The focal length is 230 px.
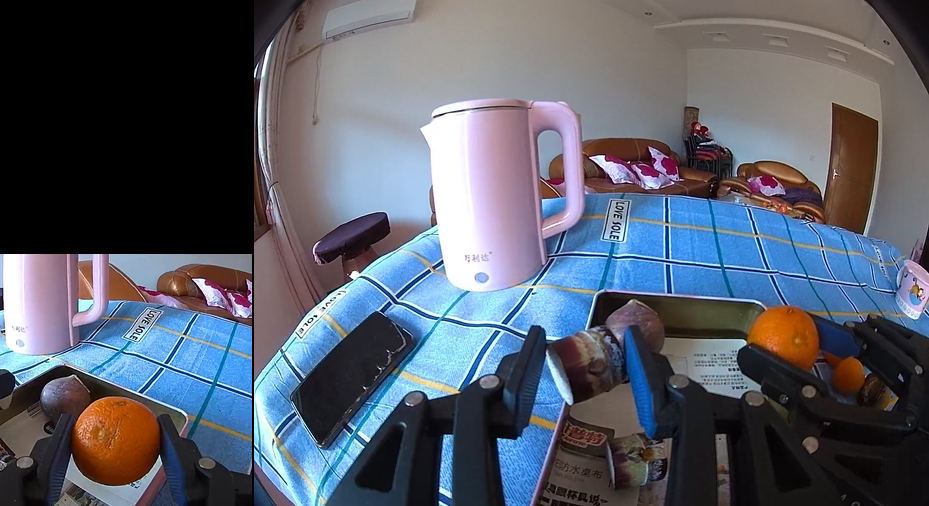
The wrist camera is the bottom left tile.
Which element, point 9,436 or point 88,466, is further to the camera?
point 9,436

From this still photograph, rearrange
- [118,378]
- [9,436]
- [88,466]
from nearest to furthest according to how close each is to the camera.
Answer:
1. [88,466]
2. [9,436]
3. [118,378]

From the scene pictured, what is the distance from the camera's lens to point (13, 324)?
324 mm

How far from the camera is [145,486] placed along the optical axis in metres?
0.17

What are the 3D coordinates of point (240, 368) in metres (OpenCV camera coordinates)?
(0.173, -0.014, 0.306)

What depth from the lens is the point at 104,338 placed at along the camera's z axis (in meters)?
0.39

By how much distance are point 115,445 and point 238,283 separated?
305.0cm

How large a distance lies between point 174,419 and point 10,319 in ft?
0.98

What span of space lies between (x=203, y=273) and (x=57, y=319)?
246.1cm

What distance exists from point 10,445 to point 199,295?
2342mm

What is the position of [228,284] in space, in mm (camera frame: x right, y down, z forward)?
(1278, -1140, 2374)

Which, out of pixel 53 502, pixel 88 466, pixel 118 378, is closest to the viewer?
pixel 53 502

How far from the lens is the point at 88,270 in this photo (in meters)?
1.14

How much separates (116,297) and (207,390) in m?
0.87

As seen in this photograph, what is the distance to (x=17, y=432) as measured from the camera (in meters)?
0.20

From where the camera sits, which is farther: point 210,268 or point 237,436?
point 210,268

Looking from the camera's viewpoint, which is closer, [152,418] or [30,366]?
[152,418]

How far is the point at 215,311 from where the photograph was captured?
1.83 meters

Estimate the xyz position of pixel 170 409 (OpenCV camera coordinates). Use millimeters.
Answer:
(38, 25, 186)

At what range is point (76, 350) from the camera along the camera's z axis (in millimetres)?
366

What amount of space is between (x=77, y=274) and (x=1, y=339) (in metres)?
0.19

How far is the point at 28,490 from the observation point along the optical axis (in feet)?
0.21

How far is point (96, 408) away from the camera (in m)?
0.11
